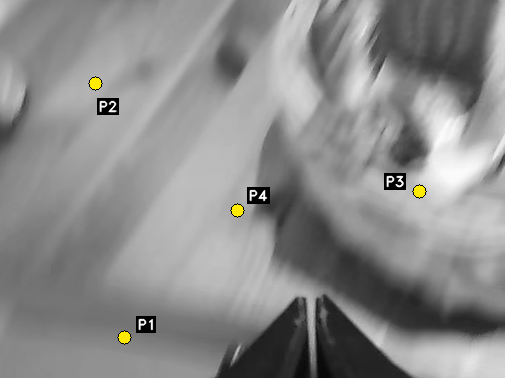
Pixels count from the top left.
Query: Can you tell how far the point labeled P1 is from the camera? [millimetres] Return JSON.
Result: {"estimate_mm": 359}
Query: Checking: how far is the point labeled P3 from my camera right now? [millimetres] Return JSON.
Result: {"estimate_mm": 242}
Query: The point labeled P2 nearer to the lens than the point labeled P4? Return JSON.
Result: {"estimate": false}
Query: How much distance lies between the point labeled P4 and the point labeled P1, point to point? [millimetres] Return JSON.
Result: {"estimate_mm": 111}
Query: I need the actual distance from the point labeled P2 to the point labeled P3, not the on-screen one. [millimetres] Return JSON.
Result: {"estimate_mm": 317}
